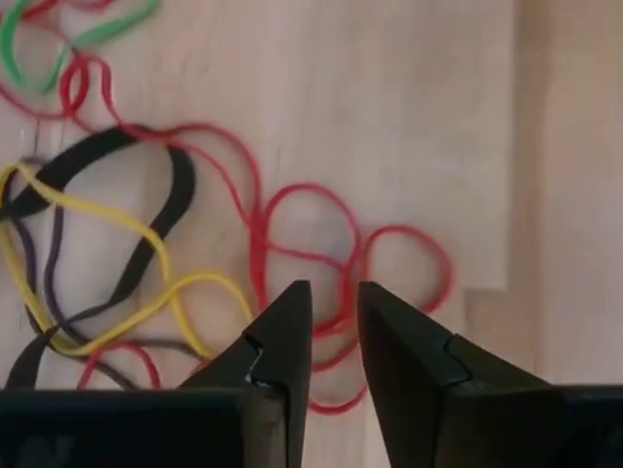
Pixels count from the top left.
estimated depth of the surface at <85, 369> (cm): 16
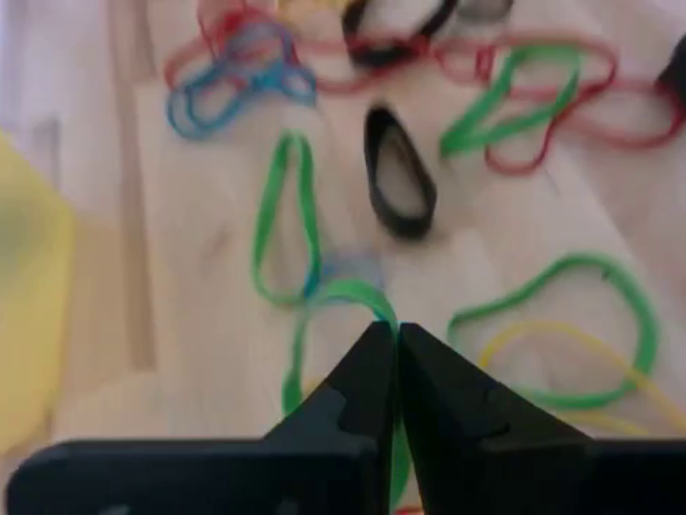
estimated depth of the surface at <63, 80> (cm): 26
